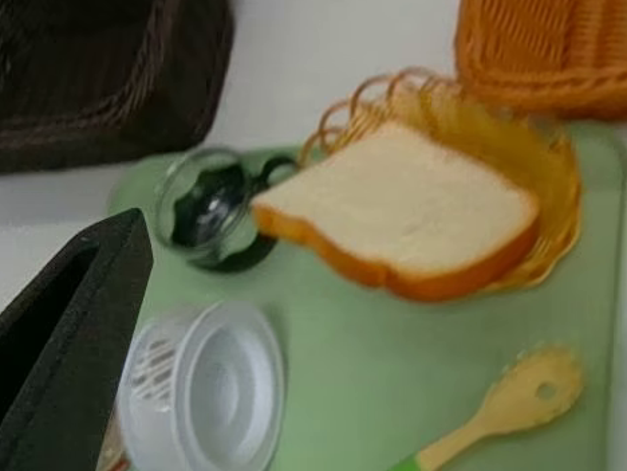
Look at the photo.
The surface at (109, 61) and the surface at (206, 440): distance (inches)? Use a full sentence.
The distance from the surface at (109, 61) to the surface at (206, 440) is 14.8 inches.
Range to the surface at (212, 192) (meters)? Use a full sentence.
The distance from the camera to the surface at (212, 192) is 0.566 meters.
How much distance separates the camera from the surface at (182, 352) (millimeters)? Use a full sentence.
From the lens, the surface at (182, 352) is about 438 millimeters away.
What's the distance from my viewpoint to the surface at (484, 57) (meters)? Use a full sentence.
The depth of the surface at (484, 57) is 0.452 meters.
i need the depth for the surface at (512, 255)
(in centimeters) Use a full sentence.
Looking through the camera, the surface at (512, 255) is about 41.9 centimeters away.
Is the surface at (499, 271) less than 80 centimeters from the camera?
yes
